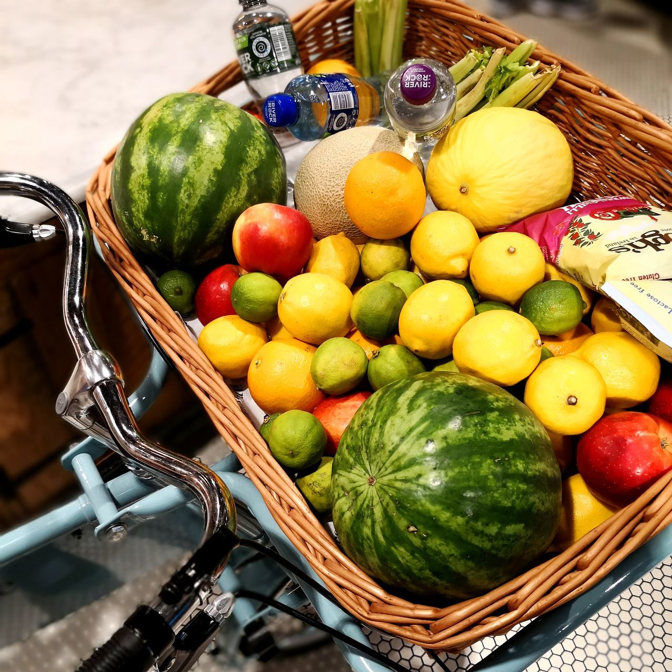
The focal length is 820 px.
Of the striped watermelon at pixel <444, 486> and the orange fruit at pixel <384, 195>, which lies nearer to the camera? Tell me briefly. The striped watermelon, I think.
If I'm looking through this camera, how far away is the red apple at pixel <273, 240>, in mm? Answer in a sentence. The red apple at pixel <273, 240> sits about 758 mm away.
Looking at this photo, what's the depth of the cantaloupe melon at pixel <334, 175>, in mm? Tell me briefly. 819 mm, roughly.
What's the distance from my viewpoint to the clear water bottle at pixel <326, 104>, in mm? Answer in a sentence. Its depth is about 885 mm.
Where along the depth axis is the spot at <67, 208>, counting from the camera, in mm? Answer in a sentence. The spot at <67, 208> sits about 660 mm away.
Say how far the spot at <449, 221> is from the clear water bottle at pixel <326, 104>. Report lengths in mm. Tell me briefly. Around 222 mm, point to point.
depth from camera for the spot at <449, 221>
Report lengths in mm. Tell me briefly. 760 mm.
